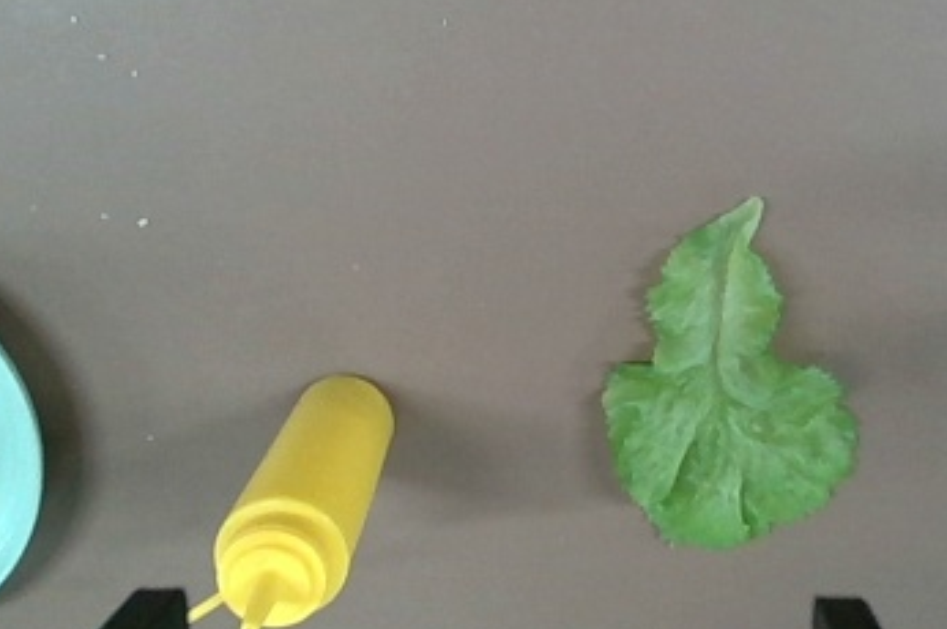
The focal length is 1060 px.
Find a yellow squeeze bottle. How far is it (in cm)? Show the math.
Pixel: (286, 542)
Opposite edges: (245, 489), (362, 528)
Span in the image = √((362 − 245)² + (528 − 489)²) = 123 px
True span ≈ 4.5 cm
Distance = focal length × true span ÷ span in the image = 1060 × 4.5 ÷ 123 = 38.8 cm
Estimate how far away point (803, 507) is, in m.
0.513
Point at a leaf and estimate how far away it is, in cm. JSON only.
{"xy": [734, 436], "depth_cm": 50.1}
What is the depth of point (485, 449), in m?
0.513
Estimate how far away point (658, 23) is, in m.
0.470
